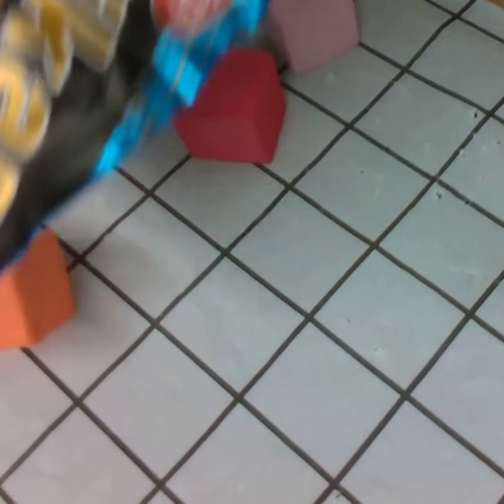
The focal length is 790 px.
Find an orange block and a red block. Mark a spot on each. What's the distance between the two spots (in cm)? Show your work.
Orange block: pixel (4, 296), depth ≈ 27.0 cm
Red block: pixel (233, 107), depth ≈ 31.6 cm
Gap across the image ≈ 9.9 cm
Depth gap = 31.6 − 27.0 = 4.6 cm
Straight-line distance = √(gap across the image² + depth gap²) = √(9.9² + 4.6²) = 10.9 cm
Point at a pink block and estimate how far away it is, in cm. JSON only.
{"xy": [313, 3], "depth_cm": 34.3}
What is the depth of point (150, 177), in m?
0.35
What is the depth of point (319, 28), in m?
0.35
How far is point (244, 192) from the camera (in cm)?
33.8
